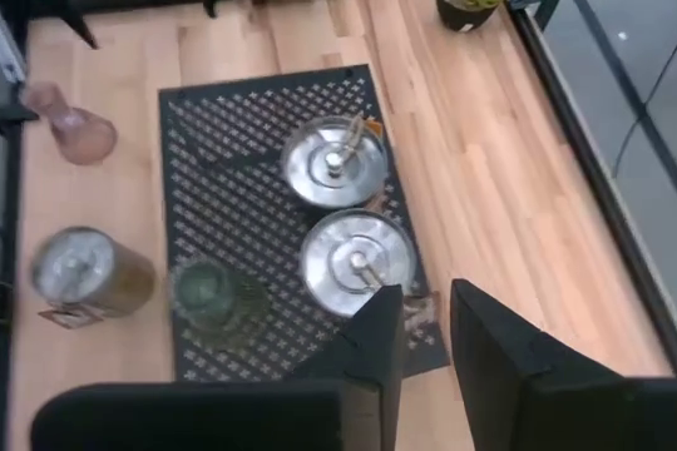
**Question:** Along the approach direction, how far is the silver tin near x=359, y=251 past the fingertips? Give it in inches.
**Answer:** 6.3 in

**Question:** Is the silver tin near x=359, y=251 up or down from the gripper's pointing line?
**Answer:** down

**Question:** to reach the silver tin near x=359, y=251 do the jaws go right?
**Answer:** nope

